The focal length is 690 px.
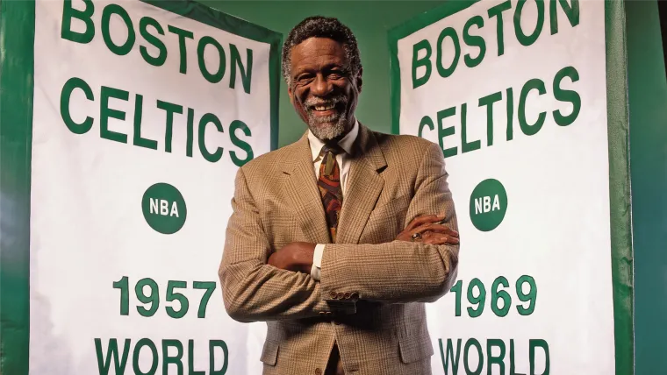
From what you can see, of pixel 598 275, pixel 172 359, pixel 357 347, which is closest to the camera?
pixel 357 347

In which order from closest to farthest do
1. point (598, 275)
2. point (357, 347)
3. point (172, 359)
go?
point (357, 347) → point (598, 275) → point (172, 359)

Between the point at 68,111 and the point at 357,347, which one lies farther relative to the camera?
the point at 68,111

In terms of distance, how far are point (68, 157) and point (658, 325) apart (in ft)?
8.86

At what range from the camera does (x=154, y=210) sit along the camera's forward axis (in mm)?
3322

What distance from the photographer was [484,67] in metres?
3.45

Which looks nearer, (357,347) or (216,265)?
(357,347)

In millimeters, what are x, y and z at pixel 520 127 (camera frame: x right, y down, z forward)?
(876, -281, 3217)

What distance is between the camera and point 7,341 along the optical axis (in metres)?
2.68

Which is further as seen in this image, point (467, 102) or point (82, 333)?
point (467, 102)

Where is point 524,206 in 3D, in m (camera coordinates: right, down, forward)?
(0.88, 0.09, 3.16)

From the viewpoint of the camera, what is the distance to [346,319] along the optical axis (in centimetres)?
189

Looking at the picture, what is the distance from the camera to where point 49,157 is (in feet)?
9.59

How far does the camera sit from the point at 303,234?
2.01 metres

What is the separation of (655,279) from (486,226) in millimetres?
776

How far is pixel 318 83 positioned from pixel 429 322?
196cm

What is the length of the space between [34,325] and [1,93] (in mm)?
954

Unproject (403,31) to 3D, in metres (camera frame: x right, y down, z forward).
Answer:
(0.40, -0.90, 3.96)

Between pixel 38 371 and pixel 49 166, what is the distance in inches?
33.3

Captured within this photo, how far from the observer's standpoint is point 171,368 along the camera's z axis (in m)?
3.29

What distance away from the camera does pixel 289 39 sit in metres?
2.15

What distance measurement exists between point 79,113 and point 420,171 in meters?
1.71

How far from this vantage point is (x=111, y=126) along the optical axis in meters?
3.18
